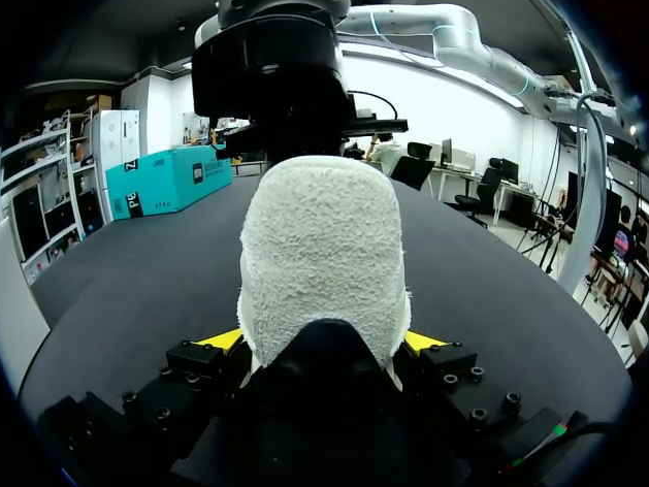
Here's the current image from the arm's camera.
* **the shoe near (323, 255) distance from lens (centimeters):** 7.0
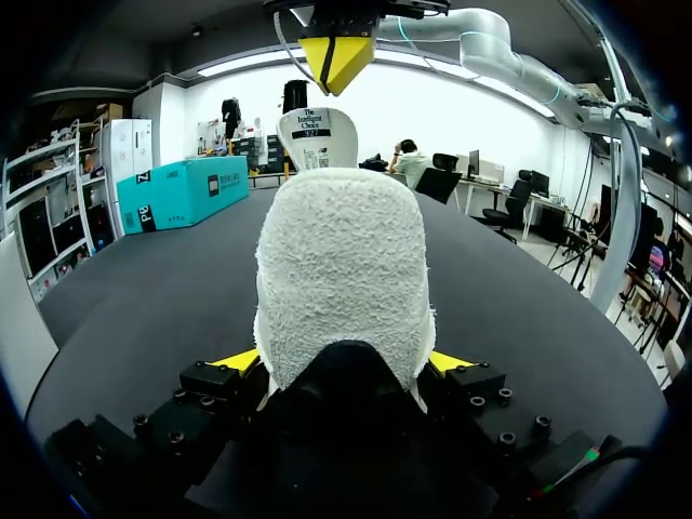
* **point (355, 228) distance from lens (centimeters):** 6.7
